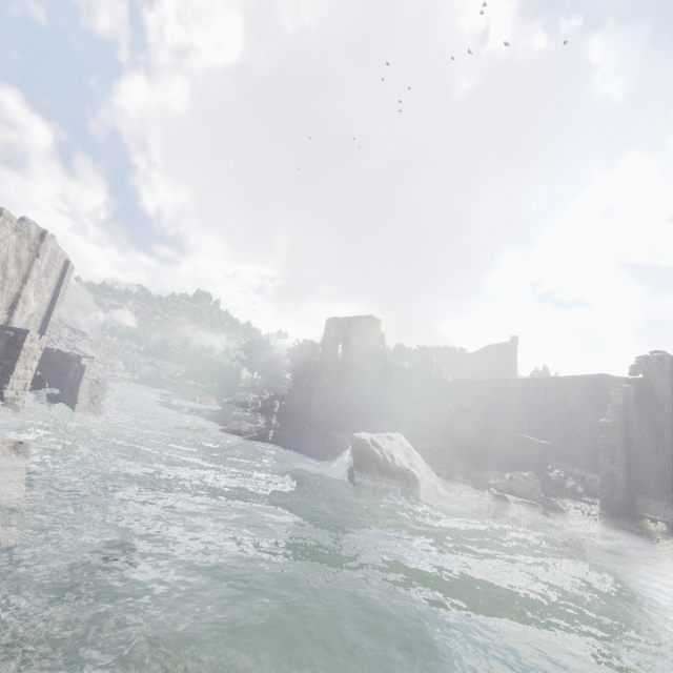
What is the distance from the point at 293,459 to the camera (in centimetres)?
2348

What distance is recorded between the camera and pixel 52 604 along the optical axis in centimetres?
514

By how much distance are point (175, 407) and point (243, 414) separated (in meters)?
7.10

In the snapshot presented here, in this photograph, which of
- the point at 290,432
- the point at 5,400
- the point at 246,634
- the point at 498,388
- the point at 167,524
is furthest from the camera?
the point at 498,388

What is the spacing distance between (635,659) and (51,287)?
33.0 metres

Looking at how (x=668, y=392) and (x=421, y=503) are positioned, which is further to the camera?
(x=668, y=392)

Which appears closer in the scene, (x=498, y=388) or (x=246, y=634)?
(x=246, y=634)

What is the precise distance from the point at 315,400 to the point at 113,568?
2893 cm

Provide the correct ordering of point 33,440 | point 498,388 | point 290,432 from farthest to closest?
point 498,388, point 290,432, point 33,440

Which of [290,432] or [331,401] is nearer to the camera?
[290,432]

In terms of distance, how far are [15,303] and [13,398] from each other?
754cm

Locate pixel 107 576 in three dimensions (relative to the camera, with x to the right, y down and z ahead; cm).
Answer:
(-392, 412, 577)

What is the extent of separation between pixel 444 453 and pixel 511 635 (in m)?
16.1

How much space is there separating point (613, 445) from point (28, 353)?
1062 inches

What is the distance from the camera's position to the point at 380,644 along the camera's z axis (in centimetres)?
652

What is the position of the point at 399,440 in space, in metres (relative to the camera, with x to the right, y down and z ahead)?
(3.34, 5.52, 17.94)

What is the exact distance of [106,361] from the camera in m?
67.8

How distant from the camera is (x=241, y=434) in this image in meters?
29.2

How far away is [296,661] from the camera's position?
5.48 meters

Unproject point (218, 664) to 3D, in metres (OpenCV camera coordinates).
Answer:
(-1.76, 4.87, 5.01)

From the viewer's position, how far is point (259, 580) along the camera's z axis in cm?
772

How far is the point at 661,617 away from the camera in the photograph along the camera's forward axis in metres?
8.70

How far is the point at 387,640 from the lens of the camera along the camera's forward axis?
6.67 meters
